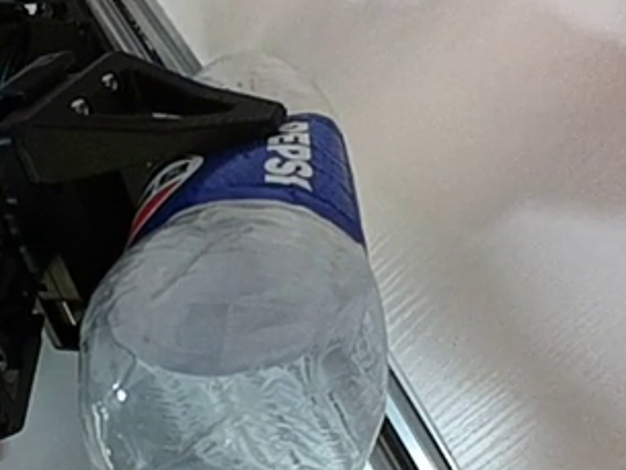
lens-to-pixel (583, 109) distance: 29.8 cm.
lens-to-pixel (255, 356) distance: 11.6 cm.
lens-to-pixel (185, 370) distance: 11.2 cm.
lens-to-pixel (339, 251) distance: 14.4 cm.
lens-to-pixel (140, 356) distance: 11.7 cm.
lens-to-pixel (596, 202) distance: 29.4 cm.
